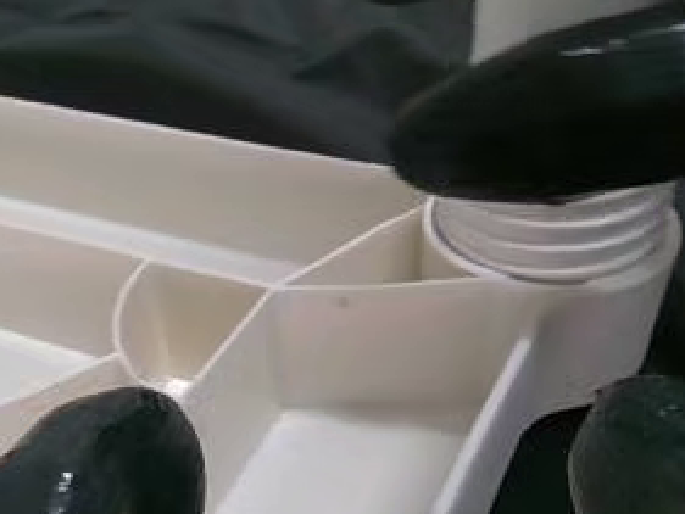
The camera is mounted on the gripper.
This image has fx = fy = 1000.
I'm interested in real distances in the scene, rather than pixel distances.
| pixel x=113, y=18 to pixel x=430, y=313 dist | 9.5 inches |
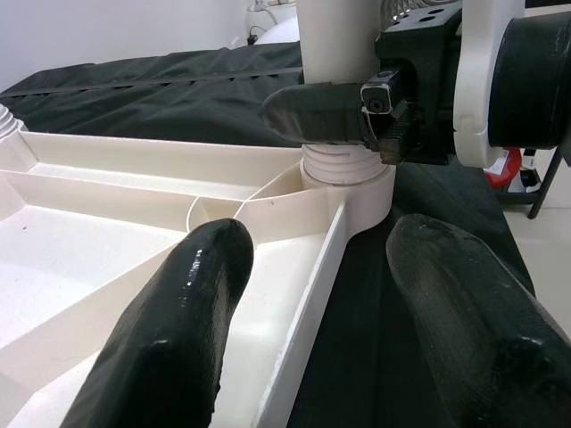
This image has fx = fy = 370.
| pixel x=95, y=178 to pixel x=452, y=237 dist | 11.4 inches |
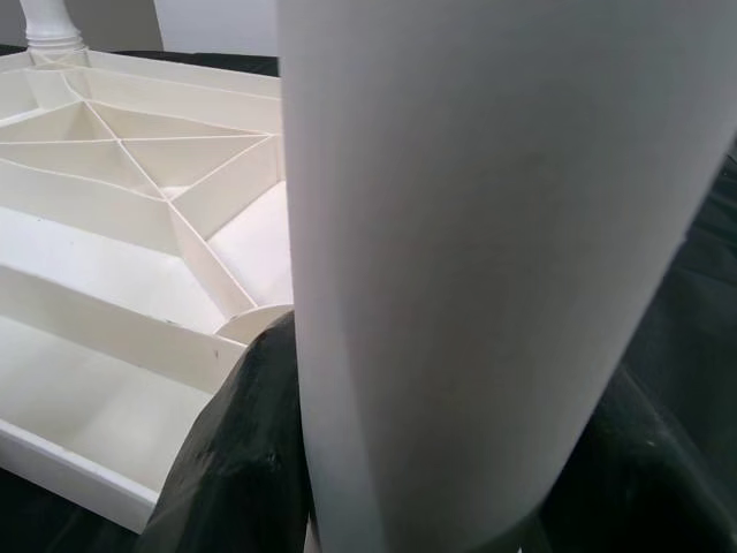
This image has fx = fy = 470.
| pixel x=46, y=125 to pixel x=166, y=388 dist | 9.5 inches |
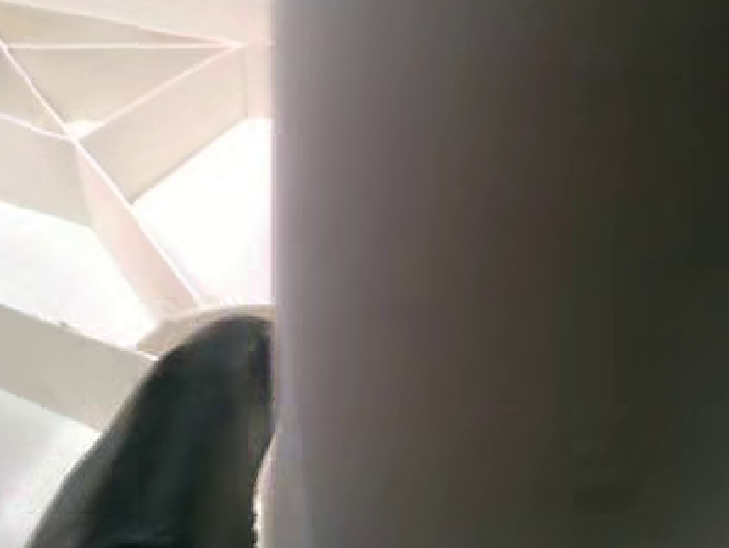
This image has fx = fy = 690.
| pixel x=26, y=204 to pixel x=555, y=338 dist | 7.7 inches |
